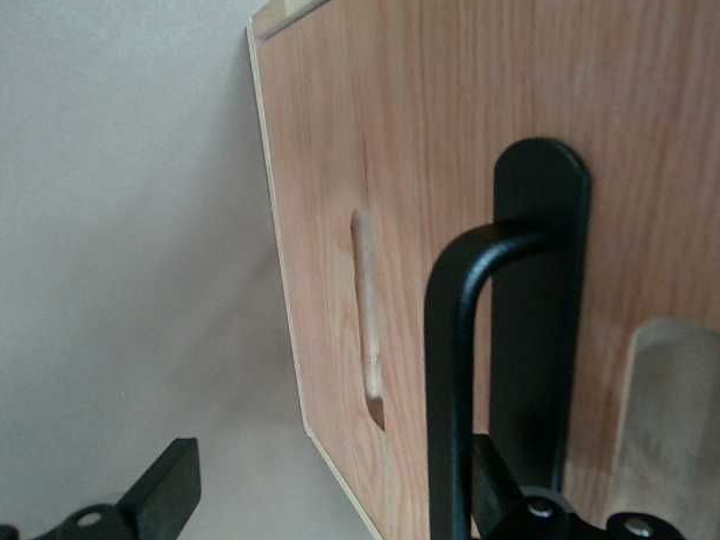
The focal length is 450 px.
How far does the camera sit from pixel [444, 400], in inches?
approx. 4.8 inches
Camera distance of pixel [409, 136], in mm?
approx. 170 millimetres
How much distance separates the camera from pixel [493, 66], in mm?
approx. 126 millimetres
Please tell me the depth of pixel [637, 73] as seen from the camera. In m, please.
approx. 0.091 metres
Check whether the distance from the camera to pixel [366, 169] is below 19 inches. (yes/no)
yes
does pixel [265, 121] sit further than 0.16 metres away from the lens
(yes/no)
yes
